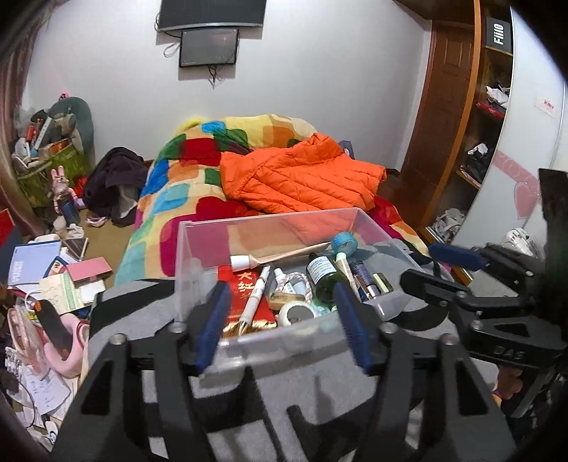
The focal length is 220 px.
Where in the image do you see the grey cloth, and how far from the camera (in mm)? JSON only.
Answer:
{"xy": [284, 384], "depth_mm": 172}

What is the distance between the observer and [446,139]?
1.539 m

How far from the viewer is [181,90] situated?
1214mm

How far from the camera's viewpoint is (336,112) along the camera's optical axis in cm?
171.5

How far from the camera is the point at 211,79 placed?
1.241 metres

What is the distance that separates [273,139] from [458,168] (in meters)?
1.279

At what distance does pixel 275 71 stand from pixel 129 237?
1.490 m

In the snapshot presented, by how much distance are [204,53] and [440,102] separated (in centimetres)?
214.8

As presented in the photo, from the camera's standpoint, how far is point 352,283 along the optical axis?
0.832ft

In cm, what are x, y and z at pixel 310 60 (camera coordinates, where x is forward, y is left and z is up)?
(133.5, -21.1, 133.6)

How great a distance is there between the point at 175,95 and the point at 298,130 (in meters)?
1.064

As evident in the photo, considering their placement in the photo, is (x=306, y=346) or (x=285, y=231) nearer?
(x=306, y=346)

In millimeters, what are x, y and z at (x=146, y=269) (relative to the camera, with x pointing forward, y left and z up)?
(367, 273, -80)

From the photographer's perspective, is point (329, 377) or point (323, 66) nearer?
point (329, 377)

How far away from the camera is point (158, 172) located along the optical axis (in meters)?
0.655

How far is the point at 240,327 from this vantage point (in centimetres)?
19.0

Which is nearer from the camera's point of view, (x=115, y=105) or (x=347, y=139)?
(x=115, y=105)

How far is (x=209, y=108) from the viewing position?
1.387 meters
